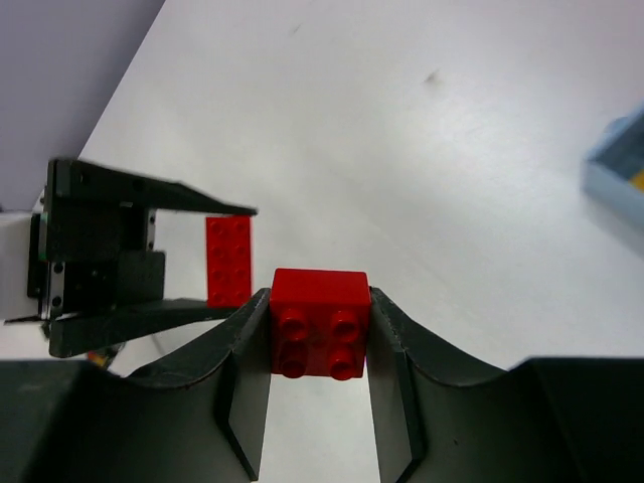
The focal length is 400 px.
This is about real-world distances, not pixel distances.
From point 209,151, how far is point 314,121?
159 millimetres

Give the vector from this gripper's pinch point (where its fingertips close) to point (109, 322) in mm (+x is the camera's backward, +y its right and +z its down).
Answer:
(-91, -128, 30)

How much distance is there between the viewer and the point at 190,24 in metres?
0.574

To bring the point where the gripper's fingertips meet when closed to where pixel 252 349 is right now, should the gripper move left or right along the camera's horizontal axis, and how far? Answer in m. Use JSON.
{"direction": "left", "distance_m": 0.017}

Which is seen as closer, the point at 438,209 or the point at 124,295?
the point at 124,295

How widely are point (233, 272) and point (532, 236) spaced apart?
0.228 meters

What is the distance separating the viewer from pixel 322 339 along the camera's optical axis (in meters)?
0.129

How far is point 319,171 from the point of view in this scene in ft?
1.372

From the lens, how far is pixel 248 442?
0.097 meters

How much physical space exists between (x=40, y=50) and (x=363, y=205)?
581mm

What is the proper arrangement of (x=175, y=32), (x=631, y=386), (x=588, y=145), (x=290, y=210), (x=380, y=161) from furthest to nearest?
(x=175, y=32) > (x=290, y=210) > (x=380, y=161) > (x=588, y=145) > (x=631, y=386)

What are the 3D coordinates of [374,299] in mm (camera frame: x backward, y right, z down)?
(-127, 18, 19)

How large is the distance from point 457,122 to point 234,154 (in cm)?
26.4

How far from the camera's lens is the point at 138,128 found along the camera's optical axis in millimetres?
606

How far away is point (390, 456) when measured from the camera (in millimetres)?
91

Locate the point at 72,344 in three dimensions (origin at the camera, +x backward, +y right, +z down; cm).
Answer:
(-22.4, -14.0, 6.0)

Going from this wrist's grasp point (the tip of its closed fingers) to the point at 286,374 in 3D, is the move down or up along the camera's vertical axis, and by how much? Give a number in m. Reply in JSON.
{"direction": "down", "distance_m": 0.025}

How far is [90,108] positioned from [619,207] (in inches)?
30.70

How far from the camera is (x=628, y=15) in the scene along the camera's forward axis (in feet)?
0.964

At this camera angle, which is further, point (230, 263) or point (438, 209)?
point (438, 209)

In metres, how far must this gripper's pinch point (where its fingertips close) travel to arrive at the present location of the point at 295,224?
0.279

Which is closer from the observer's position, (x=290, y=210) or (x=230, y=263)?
(x=230, y=263)

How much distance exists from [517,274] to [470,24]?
0.228m

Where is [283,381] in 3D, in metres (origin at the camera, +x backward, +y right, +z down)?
(-0.404, -0.036, 0.145)

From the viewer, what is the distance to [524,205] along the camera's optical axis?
0.311 metres

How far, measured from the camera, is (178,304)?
0.908ft

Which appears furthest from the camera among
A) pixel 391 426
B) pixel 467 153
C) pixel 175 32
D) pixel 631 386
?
pixel 175 32
